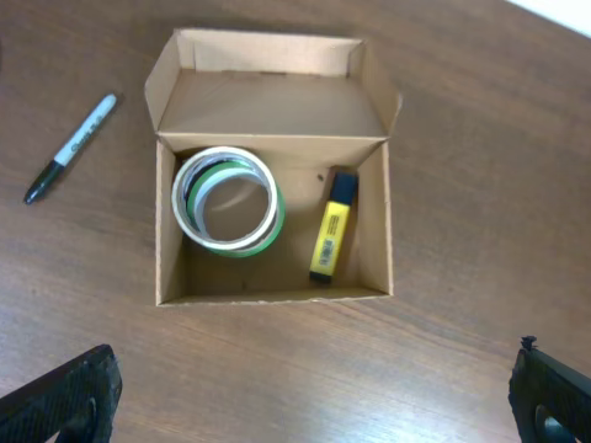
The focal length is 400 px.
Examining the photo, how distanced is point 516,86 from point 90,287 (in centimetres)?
52.9

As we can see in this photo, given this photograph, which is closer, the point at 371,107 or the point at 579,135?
the point at 371,107

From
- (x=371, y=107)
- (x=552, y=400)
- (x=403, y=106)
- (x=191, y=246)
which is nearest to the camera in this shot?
(x=552, y=400)

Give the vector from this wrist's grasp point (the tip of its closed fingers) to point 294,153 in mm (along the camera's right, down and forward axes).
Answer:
(-5, -100, 288)

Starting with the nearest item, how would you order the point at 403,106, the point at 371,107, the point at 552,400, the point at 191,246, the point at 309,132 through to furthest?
the point at 552,400 → the point at 309,132 → the point at 371,107 → the point at 191,246 → the point at 403,106

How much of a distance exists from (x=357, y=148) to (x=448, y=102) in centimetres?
16.5

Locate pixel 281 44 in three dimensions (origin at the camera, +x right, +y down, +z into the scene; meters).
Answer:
(-0.014, -0.187, 0.422)

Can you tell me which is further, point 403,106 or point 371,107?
point 403,106

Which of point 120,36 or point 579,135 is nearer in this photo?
point 120,36

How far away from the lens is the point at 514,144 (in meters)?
0.461

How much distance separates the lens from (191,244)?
42.1 centimetres

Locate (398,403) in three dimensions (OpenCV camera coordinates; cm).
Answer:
(11.2, 19.8, 42.8)

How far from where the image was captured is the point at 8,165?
413 mm

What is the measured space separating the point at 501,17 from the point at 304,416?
0.518m

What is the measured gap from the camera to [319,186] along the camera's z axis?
0.437 meters

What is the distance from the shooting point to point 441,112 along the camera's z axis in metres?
0.456

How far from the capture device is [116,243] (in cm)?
41.6

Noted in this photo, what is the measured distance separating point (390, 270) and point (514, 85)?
0.998 feet

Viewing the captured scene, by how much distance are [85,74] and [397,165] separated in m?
0.346

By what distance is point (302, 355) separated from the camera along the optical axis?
1.390 ft

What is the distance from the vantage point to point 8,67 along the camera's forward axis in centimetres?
41.9

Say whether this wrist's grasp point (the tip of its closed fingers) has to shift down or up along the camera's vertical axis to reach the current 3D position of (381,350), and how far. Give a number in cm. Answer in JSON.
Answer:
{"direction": "down", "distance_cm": 10.5}

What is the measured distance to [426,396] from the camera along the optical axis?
16.97 inches

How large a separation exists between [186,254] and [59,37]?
26.3 cm

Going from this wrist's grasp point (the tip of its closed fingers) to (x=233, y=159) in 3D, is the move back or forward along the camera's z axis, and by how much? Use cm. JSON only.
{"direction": "forward", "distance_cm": 27.1}

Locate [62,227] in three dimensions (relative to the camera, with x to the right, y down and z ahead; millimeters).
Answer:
(-234, 6, 413)

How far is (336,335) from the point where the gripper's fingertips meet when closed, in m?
0.347
